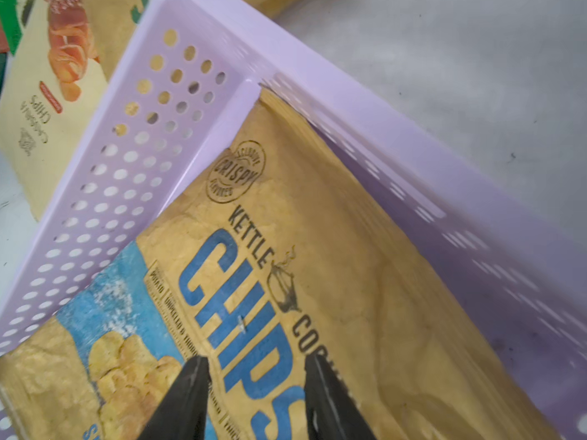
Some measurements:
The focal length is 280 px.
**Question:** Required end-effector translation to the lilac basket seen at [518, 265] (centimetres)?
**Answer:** 7.4 centimetres right, 3.9 centimetres up and 0.3 centimetres forward in the hand's frame.

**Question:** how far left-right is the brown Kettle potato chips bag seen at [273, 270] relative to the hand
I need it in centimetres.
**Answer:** 0.8 centimetres right, approximately.

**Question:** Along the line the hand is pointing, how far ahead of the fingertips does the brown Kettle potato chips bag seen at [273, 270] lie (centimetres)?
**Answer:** 5.9 centimetres.

